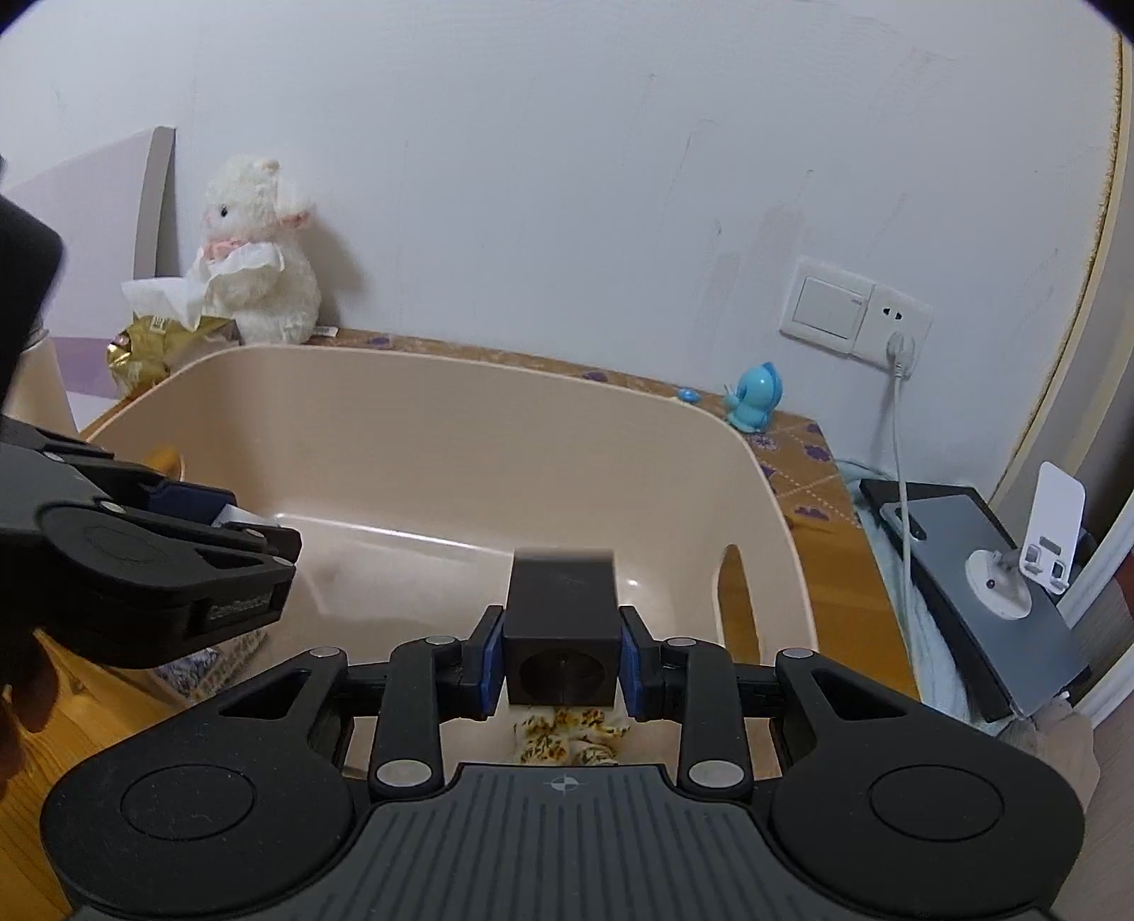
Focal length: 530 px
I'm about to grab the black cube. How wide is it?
The real-world width of the black cube is close to 1.1 inches.
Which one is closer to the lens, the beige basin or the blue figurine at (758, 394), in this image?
Looking at the beige basin and the blue figurine at (758, 394), the camera sits closer to the beige basin.
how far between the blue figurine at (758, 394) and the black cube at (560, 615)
A straight line from the blue figurine at (758, 394) to the black cube at (560, 615) would be 16.5 inches long.
